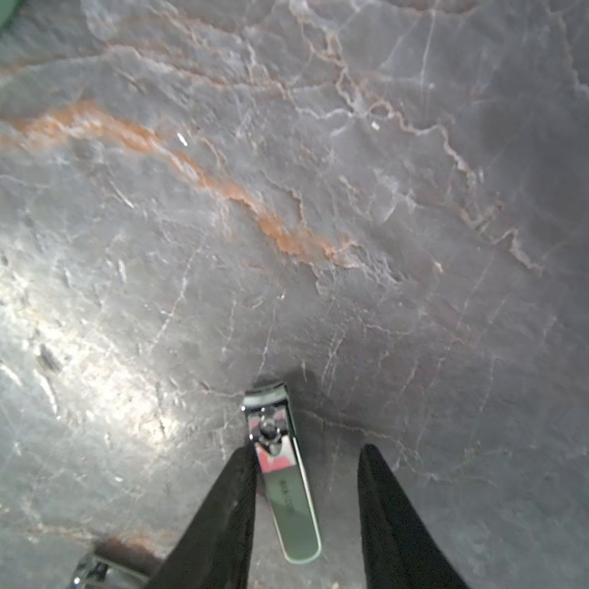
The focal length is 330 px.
Operator: How big a vertical shift, in the end effector's frame, aims the gripper at the loose clipper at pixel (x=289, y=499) (m)? A rough figure will do. Return JSON. Count up as positive.
Robot: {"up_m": -0.01}
